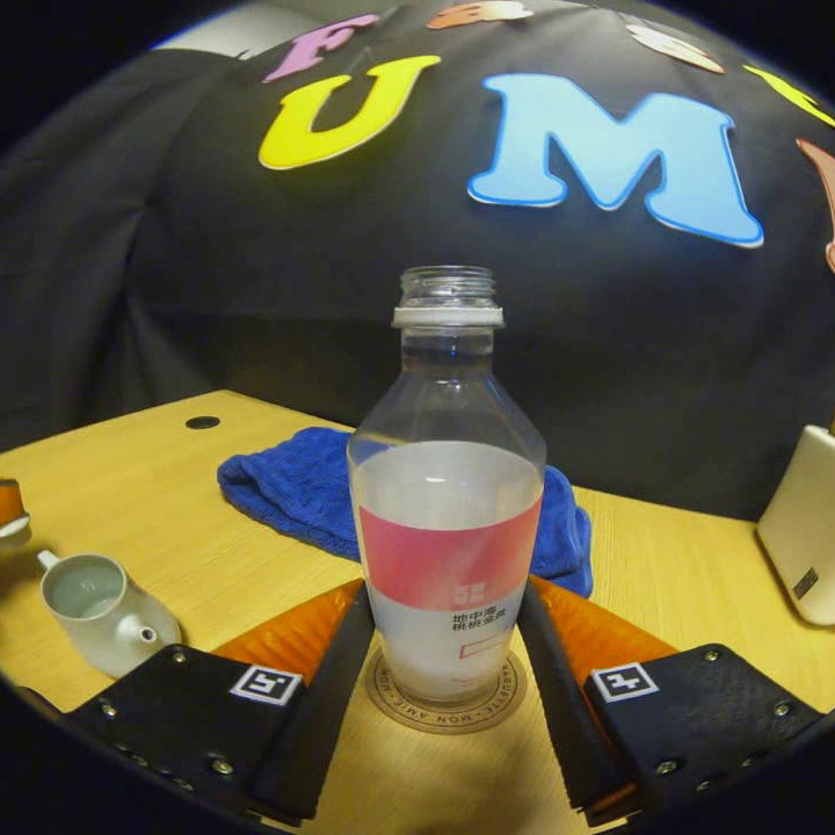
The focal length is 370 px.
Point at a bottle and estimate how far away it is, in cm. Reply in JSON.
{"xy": [443, 444], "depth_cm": 8.9}
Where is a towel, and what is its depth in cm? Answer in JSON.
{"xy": [283, 483], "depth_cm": 30.7}
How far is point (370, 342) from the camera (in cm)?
49.2
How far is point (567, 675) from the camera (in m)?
0.07
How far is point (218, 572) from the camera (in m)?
0.22
